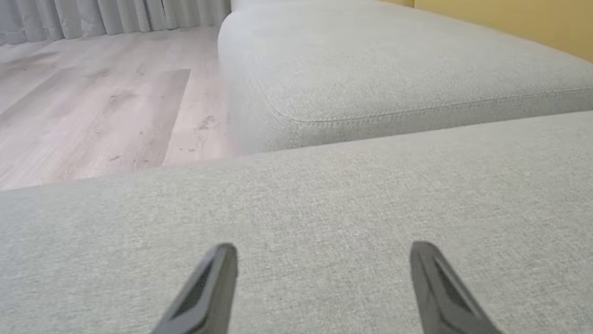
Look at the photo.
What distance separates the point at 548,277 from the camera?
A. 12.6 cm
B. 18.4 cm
B.

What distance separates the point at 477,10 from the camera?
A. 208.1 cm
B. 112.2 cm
B.

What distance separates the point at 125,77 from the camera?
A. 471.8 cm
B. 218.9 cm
B.

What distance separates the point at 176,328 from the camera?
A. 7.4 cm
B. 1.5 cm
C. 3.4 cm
A.

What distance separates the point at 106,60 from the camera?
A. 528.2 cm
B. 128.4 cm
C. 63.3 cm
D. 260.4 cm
D.

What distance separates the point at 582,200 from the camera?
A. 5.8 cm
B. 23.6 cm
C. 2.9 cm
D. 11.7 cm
B.

